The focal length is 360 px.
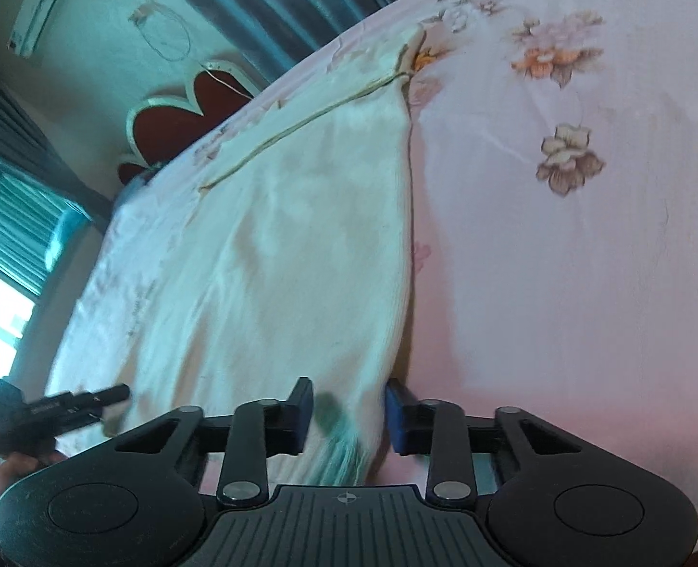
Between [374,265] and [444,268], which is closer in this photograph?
[444,268]

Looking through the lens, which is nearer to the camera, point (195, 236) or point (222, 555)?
point (222, 555)

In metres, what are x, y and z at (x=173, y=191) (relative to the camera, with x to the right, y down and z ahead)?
(-0.407, -0.218, 0.745)

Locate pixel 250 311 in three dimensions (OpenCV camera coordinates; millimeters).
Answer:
(-76, 21, 270)

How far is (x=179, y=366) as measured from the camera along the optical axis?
0.976 feet

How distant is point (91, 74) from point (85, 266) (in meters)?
1.380

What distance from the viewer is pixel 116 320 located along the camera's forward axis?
1.794ft

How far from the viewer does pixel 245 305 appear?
0.277m

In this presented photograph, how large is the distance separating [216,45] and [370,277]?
204.3 cm

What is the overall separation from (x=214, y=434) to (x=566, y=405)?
0.123 meters

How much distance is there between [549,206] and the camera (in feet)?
0.533

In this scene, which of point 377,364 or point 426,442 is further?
point 377,364

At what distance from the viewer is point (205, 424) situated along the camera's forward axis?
83 millimetres

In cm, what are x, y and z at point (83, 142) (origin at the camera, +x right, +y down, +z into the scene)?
(-208.6, -114.6, 209.3)

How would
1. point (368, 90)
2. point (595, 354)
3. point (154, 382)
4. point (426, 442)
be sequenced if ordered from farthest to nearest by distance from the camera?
point (368, 90), point (154, 382), point (595, 354), point (426, 442)

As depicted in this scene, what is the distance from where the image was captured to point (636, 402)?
9.5 cm

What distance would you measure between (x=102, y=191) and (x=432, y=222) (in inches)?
113.03

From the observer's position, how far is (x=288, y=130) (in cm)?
45.8

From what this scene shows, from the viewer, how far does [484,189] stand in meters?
0.198

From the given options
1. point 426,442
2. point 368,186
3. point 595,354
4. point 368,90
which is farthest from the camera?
point 368,90

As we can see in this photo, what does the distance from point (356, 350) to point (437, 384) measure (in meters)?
0.049

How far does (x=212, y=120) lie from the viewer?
76.42 inches

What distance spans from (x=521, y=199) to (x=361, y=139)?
0.606 ft
